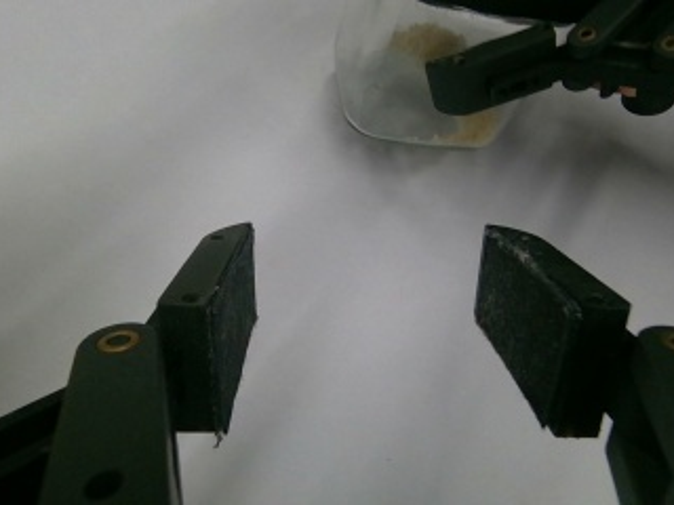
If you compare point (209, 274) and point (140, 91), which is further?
point (140, 91)

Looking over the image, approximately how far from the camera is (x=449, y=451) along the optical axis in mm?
164

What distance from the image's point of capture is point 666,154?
0.27 meters

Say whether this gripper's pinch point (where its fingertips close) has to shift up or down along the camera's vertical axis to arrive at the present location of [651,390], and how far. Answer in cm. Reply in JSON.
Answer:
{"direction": "down", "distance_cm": 1.7}

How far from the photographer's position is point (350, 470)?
0.501 feet

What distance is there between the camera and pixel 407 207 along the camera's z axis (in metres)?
0.21

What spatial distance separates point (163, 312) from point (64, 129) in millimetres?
147

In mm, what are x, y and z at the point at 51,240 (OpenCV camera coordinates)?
(-102, -4, 160)

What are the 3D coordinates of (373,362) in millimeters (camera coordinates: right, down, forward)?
(14, 41, 171)

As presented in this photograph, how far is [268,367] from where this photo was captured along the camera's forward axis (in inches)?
6.31

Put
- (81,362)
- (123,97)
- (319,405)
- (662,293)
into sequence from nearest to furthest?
1. (81,362)
2. (319,405)
3. (123,97)
4. (662,293)

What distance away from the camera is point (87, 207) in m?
0.17

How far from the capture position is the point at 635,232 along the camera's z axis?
0.774 feet

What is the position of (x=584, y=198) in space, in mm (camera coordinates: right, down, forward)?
(126, -28, 237)

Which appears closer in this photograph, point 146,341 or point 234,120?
point 146,341

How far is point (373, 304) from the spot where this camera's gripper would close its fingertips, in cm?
7.3

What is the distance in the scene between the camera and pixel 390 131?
0.21m

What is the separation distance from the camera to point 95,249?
0.533 ft

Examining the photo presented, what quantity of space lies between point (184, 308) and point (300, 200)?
0.412ft

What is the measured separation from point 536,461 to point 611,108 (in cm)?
21.2

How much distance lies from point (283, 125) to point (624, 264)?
0.18m

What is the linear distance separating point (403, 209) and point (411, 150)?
0.03 metres

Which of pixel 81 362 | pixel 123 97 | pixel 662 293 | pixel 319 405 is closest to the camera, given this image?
pixel 81 362

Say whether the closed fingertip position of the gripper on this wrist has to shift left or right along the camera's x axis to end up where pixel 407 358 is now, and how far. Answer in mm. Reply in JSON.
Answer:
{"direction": "right", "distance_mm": 21}

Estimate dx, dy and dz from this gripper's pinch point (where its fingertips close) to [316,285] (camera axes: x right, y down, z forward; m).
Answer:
(-0.014, 0.011, 0.067)

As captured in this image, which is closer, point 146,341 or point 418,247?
point 146,341
